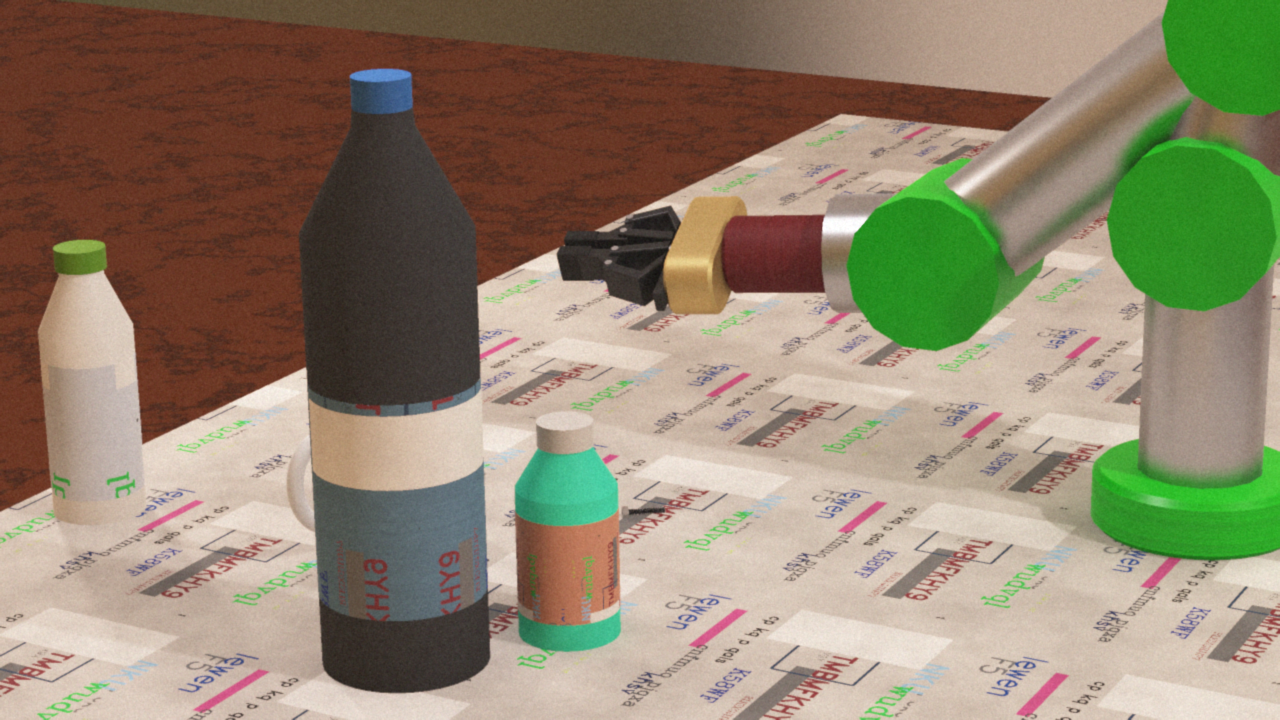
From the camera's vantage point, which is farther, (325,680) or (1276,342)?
(1276,342)

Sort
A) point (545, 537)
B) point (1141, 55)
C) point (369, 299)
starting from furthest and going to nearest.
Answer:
point (1141, 55)
point (545, 537)
point (369, 299)

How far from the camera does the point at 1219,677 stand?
4.629 feet

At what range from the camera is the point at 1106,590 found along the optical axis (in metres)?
1.522

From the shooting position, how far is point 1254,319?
1547 mm

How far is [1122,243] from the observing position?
153.2cm

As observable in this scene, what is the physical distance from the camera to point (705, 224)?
170.2 cm

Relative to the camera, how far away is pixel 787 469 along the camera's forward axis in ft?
5.621

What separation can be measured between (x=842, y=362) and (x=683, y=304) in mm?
262

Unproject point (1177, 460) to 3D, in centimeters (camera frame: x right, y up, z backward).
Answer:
(30.6, -5.7, -157.2)

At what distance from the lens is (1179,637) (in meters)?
1.460

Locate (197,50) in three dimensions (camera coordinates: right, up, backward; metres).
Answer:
(-1.082, 0.756, -6.752)

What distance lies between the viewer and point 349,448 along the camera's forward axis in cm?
137.2

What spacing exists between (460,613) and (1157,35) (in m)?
0.501

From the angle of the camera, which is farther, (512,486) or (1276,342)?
(1276,342)

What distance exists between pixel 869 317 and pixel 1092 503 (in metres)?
0.170

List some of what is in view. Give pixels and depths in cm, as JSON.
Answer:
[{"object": "bolt", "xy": [638, 511], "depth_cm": 163.8}]

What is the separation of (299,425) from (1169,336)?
1.906 ft
